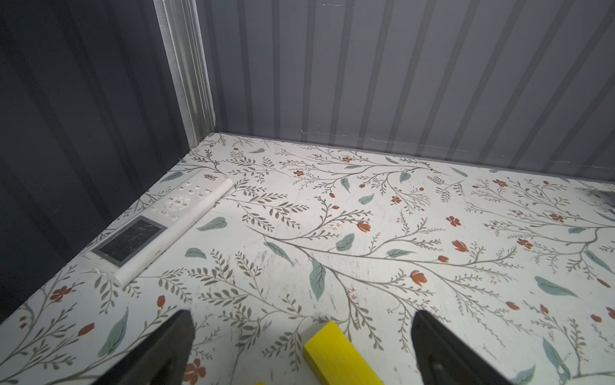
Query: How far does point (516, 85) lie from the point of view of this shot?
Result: Approximately 369 mm
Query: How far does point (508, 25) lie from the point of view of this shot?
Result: Approximately 331 mm
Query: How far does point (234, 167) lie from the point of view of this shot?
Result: Approximately 348 mm
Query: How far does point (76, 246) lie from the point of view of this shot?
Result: Approximately 267 mm
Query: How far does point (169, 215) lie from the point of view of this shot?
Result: Approximately 241 mm
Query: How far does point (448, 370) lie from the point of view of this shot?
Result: Approximately 75 mm
